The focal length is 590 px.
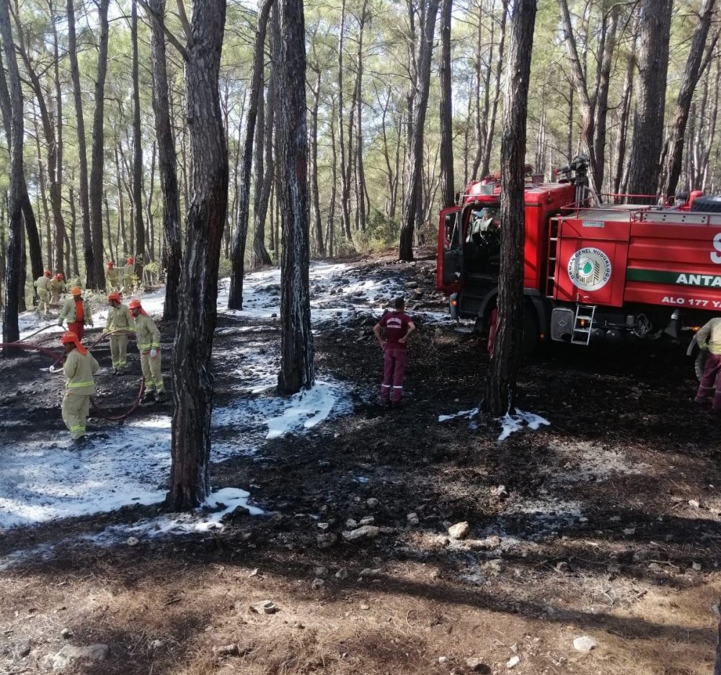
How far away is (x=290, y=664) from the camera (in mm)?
3357

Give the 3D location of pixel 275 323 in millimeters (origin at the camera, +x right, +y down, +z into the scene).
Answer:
(-1894, -322, 13164)

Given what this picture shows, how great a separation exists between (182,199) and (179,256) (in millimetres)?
35877

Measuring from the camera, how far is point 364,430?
24.1 ft

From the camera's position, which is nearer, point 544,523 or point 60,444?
point 544,523

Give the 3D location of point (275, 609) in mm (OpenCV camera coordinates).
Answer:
(-553, 1773, 3842)

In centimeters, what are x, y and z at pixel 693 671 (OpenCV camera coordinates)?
(183, 183, 324)

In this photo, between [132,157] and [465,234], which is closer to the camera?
[465,234]

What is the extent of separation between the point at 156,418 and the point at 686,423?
6886 mm

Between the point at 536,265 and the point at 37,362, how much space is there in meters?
9.45

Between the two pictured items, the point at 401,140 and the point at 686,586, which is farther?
the point at 401,140

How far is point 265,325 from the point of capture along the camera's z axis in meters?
13.1

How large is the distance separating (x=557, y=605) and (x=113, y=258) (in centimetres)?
4386

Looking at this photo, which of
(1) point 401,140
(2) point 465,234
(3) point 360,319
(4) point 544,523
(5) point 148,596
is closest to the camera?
(5) point 148,596

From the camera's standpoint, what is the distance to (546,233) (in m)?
9.17

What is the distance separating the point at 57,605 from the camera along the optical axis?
393 cm

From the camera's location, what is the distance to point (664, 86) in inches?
438

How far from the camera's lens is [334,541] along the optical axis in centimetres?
470

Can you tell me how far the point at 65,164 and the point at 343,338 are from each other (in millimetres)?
28958

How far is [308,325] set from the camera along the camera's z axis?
27.6 feet

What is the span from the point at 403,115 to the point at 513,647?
3364cm

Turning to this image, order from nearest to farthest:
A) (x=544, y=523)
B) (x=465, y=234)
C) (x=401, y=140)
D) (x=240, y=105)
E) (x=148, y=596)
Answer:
(x=148, y=596) → (x=544, y=523) → (x=465, y=234) → (x=240, y=105) → (x=401, y=140)

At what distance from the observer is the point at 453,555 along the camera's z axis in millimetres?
4598
